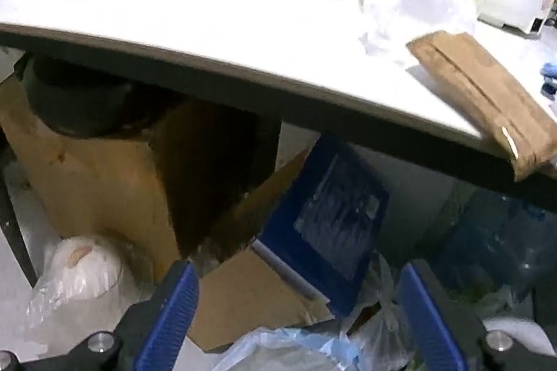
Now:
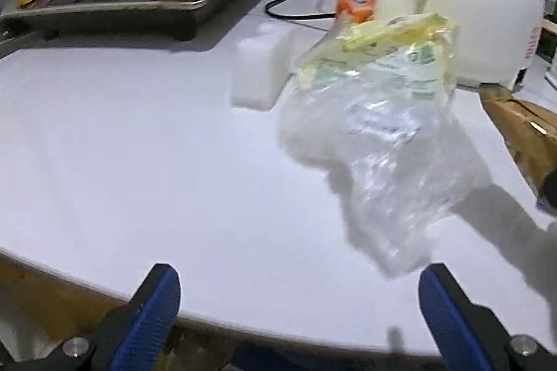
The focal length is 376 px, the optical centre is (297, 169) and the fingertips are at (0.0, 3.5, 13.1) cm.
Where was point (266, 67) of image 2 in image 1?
out of view
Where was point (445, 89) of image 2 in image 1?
[475, 10]
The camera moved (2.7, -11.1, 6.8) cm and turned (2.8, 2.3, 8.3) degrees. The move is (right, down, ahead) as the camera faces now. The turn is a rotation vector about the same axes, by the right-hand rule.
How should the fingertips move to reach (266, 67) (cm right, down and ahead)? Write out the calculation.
Match in image 1: out of view, so can't triangulate
Depth ≈ 27.0 cm
Right of the camera ≈ -2.3 cm
Down from the camera ≈ -7.6 cm
From the fingertips = (right, down, depth) − fingertips = (-2.3, -7.6, 27.0) − (0.0, 3.5, 13.1) = (-2.3, -11.1, 13.9) cm
Would the fingertips close on that exact spot? no
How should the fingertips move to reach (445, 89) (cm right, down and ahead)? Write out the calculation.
Match in image 1: (475, 10)
Lens distortion: too large to triangulate
Depth ≈ 27.8 cm
Right of the camera ≈ 11.9 cm
Down from the camera ≈ -6.4 cm
From the fingertips = (right, down, depth) − fingertips = (11.9, -6.4, 27.8) − (0.0, 3.5, 13.1) = (11.9, -9.9, 14.7) cm
Would the fingertips close on that exact spot? no
